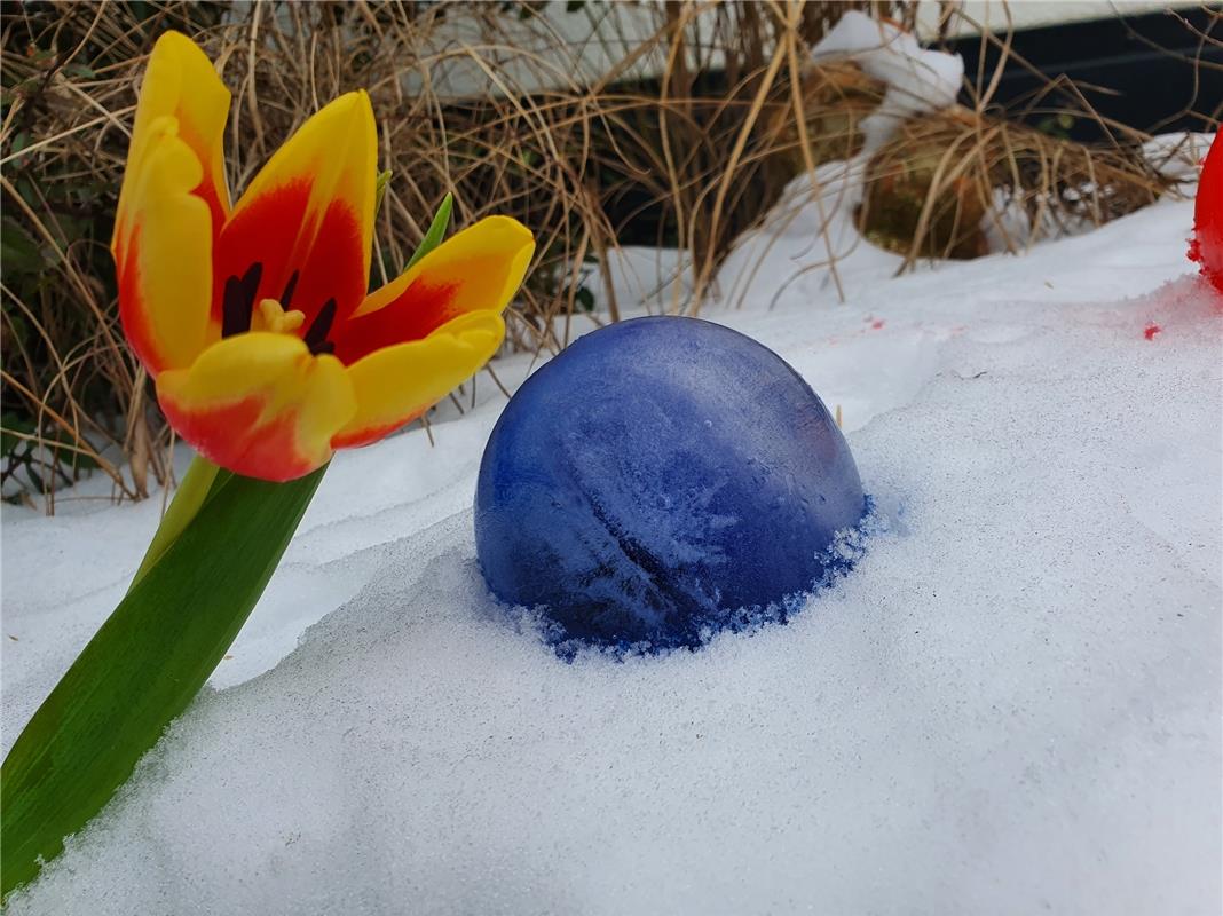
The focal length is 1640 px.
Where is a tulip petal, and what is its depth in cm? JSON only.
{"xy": [173, 205], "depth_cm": 29.4}
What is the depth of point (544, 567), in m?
0.395
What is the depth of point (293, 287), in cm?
33.5
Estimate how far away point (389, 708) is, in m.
0.374
